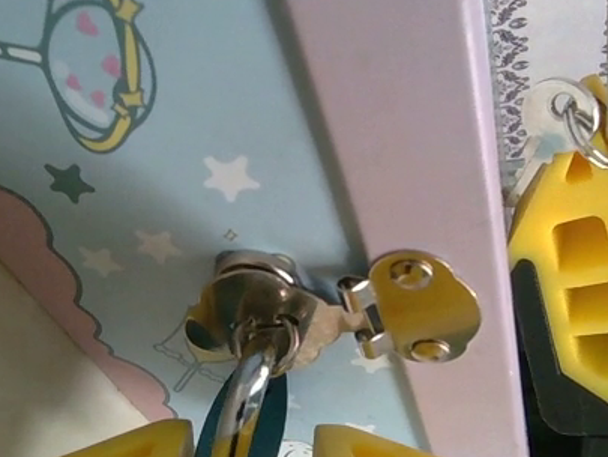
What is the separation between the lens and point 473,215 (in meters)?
0.064

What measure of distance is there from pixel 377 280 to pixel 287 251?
0.45 inches

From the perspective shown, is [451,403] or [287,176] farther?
[451,403]

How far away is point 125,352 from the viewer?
10.4 centimetres

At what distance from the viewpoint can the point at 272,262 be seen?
0.246 feet

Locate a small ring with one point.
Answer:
[595,149]

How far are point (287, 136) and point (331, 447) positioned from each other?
1.75 inches

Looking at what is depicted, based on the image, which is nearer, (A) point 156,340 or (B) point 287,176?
(B) point 287,176

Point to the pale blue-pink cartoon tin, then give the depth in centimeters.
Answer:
(155, 63), 5.9 centimeters

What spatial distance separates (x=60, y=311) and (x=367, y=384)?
0.174 feet

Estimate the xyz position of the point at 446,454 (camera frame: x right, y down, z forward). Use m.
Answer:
(0.025, 0.039, 0.104)

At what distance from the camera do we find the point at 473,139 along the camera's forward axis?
5.7cm

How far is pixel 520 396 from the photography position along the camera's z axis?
0.291 ft

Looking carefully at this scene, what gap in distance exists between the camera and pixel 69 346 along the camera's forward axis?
0.105m

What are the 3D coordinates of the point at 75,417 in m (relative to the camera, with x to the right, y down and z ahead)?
(-0.042, 0.035, 0.104)

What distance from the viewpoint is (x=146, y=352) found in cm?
10.2

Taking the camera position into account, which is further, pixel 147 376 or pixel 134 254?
pixel 147 376

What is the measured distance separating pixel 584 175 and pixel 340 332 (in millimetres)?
64

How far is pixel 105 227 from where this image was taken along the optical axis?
7.9 cm

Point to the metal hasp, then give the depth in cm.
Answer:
(418,305), 7.4 cm
